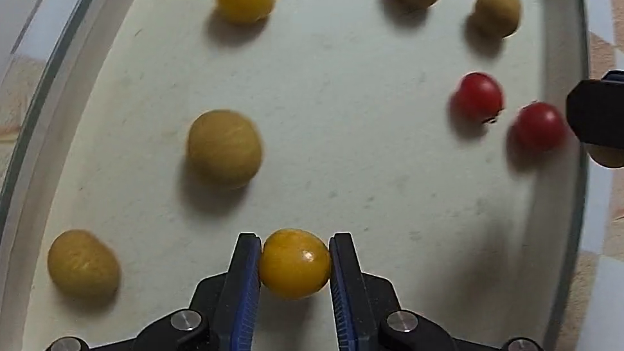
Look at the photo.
In this picture, the brown round fruit at (222, 149) is positioned, with respect to the white tray at (343, 83), to the left.
Sliding the white tray at (343, 83) over to the brown round fruit at (222, 149) would move it in the image in this vertical direction: down.
